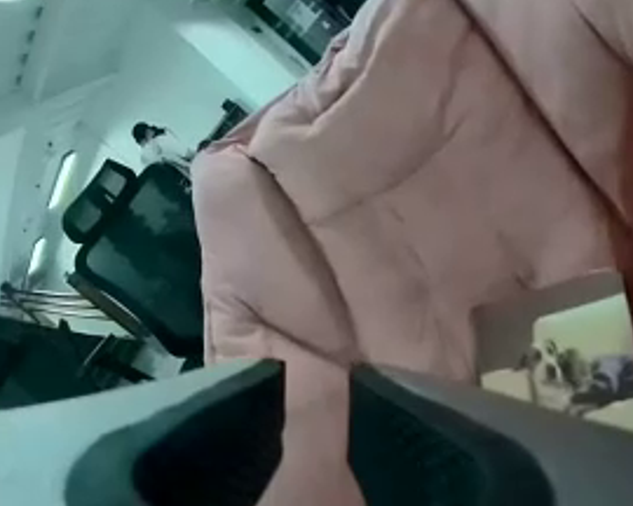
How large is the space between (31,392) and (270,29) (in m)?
5.347

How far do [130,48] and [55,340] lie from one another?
3.546 m

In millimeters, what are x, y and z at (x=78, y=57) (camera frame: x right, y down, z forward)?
(-2467, -1912, 2836)

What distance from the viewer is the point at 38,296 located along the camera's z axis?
4.634 m

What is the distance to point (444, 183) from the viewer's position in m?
0.387

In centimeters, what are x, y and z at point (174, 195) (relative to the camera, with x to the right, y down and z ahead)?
(-53.2, -20.4, 125.3)

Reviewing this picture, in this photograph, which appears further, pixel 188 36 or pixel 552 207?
pixel 188 36

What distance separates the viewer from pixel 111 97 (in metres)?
3.591

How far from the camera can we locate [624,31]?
165mm

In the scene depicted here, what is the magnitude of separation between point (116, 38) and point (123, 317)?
330.7cm

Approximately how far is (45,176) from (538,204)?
536.4cm

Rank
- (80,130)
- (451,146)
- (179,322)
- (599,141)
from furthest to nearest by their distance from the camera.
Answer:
(80,130)
(179,322)
(451,146)
(599,141)

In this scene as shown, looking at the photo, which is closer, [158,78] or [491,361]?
[491,361]

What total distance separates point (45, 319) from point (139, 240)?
5.028 m

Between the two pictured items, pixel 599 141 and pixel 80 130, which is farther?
pixel 80 130

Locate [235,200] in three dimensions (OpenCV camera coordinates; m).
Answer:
(-0.121, -0.077, 0.512)

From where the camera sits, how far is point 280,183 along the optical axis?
1.688ft

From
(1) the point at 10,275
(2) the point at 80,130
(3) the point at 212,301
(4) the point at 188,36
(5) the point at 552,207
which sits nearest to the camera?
(5) the point at 552,207

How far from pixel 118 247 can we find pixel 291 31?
193.28 inches

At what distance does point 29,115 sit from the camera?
8.409 feet

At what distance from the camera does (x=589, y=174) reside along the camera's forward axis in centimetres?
27.4

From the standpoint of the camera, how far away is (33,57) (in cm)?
222.9

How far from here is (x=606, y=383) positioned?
236 mm
